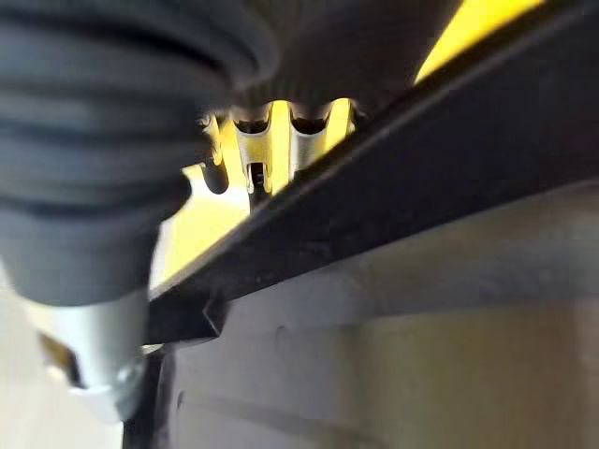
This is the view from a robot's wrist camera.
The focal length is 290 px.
Operator: How much distance separates the camera from pixel x=357, y=338?
Robot: 94mm.
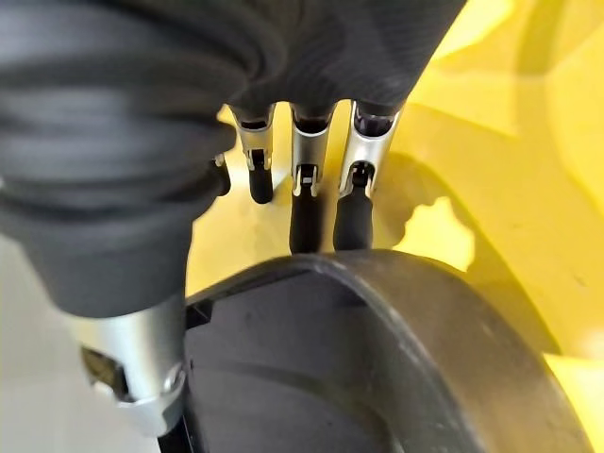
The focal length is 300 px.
Operator: How much distance separates the camera from pixel x=519, y=168?
Robot: 122mm.
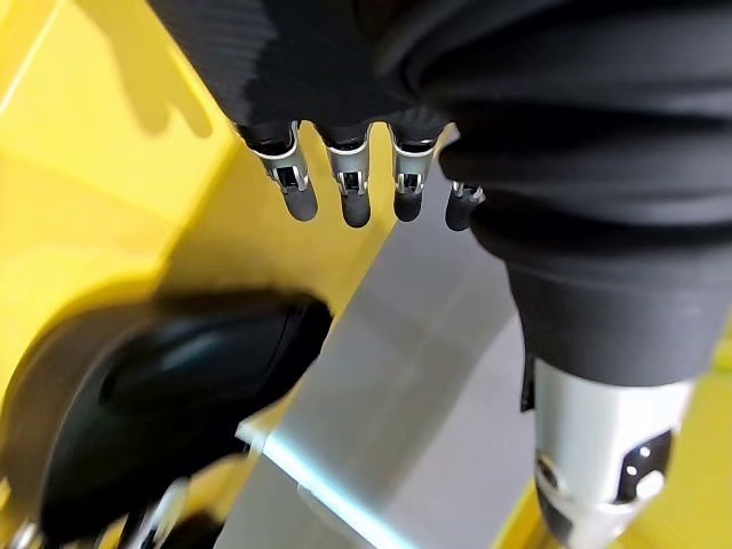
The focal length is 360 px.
Operator: How much distance separates the camera from pixel x=271, y=106?
Robot: 88mm.
